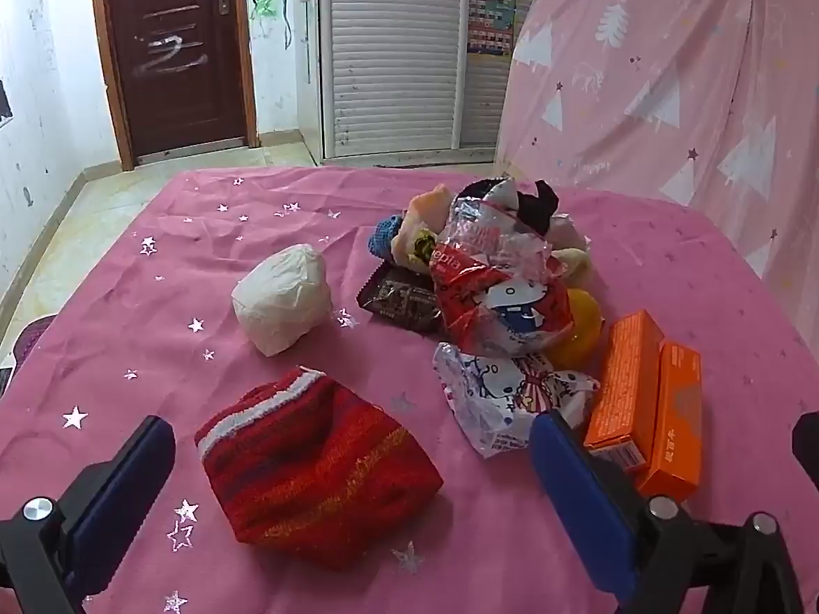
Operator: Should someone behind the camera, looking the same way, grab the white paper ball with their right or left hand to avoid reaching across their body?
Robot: left
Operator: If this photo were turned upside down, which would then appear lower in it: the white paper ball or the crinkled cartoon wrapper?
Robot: the white paper ball
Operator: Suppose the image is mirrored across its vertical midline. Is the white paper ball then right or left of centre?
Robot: right
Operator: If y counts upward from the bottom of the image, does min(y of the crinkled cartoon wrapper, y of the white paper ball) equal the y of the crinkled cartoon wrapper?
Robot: yes
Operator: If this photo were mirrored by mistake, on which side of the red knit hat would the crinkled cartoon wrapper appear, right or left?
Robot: left
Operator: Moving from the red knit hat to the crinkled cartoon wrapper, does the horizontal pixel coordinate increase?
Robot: yes
